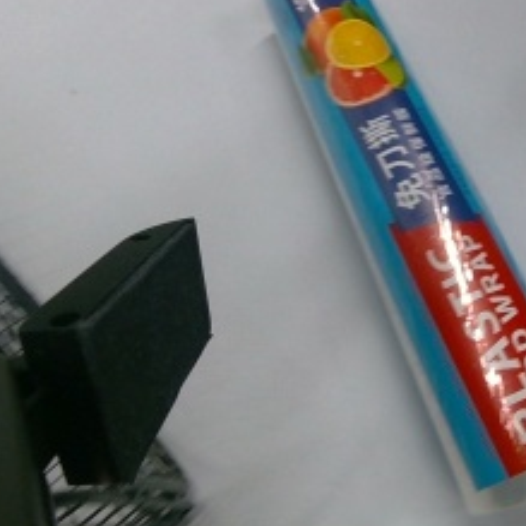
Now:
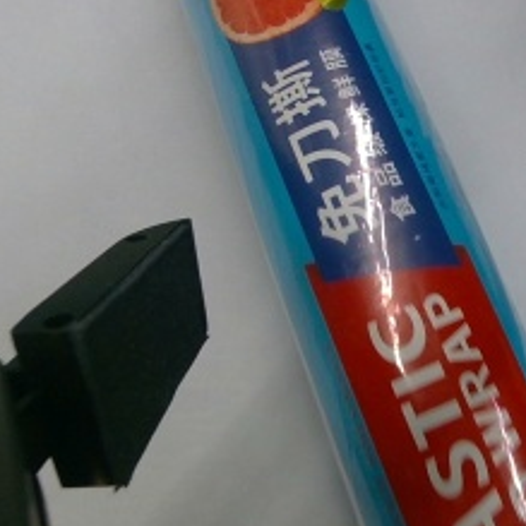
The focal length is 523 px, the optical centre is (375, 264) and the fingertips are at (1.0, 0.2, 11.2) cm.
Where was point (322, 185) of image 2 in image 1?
[398, 179]
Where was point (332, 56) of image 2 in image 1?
[400, 112]
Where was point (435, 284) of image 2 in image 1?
[465, 230]
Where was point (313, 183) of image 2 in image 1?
[392, 179]
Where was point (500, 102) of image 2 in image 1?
[501, 151]
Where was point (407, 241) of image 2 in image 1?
[448, 207]
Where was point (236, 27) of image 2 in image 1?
[343, 98]
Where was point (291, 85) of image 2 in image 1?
[378, 127]
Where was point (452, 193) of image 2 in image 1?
[473, 187]
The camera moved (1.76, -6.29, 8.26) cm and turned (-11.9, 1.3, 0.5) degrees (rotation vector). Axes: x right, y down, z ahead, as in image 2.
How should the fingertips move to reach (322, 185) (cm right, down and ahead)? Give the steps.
Same point in image 1: (398, 179)
Lens distortion: small
With the camera's turn undone = (398, 179) rotated by (11.9, -1.3, -0.5) degrees = (386, 62)
Parallax in y = 62 − 185 = -123 px
Pixels from centre = 62 − 264 = -202 px
Depth = (focal length × move down − pixels from centre × move ahead) ÷ parallax = (523 × (-6.29) − (-202) × 8.26) ÷ (-123) = (-3289.67 − (-1668.52)) ÷ (-123) = -1621.15 ÷ (-123) = 13.2 cm
Right of the camera = (x − centre x) × depth ÷ focal length = (322 − 375) × 13.2 ÷ 523 = -1.3 cm
Down from the camera = (y − centre y) × depth ÷ focal length = (185 − 264) × 13.2 ÷ 523 = -2.0 cm
Offset = (right, down, depth) − fingertips = (-1.3, -2.0, 13.2) − (1.0, 0.2, 11.2) = (-2.3, -2.2, 2.0) cm
Between the fingers? no
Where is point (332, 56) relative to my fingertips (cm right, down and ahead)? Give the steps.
Same point in image 1: (400, 112)
Lens distortion: small
With the camera's turn undone = (400, 112) rotated by (11.9, -1.3, -0.5) degrees = (388, -15)
Parallax in y = -15 − 56 = -71 px
Pixels from centre = -15 − 264 = -279 px
Depth = (focal length × move down − pixels from centre × move ahead) ÷ parallax = (523 × (-6.29) − (-279) × 8.26) ÷ (-71) = (-3289.67 − (-2304.54)) ÷ (-71) = -985.13 ÷ (-71) = 13.9 cm
Right of the camera = (x − centre x) × depth ÷ focal length = (332 − 375) × 13.9 ÷ 523 = -1.1 cm
Down from the camera = (y − centre y) × depth ÷ focal length = (56 − 264) × 13.9 ÷ 523 = -5.5 cm
Offset = (right, down, depth) − fingertips = (-1.1, -5.5, 13.9) − (1.0, 0.2, 11.2) = (-2.1, -5.7, 2.7) cm
Between the fingers? no
